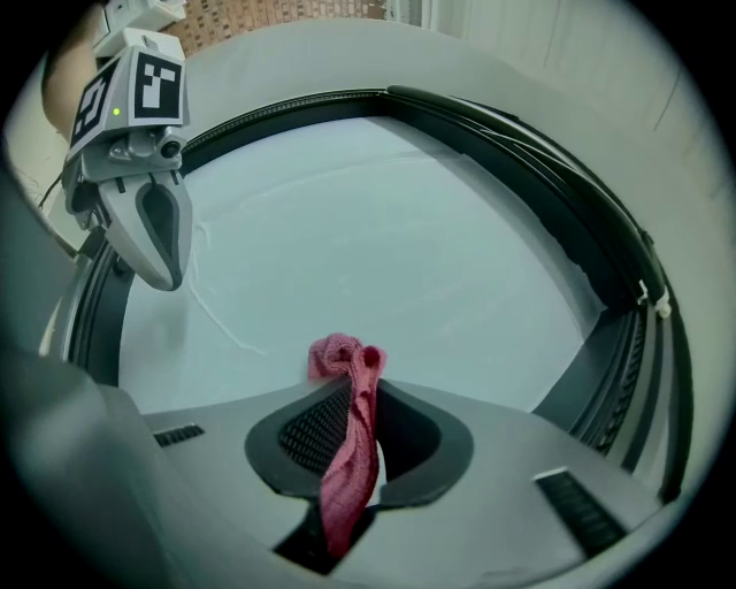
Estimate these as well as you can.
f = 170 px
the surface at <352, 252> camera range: 18.0 cm
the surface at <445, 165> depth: 27.6 cm
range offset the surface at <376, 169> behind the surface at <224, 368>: 13.0 cm
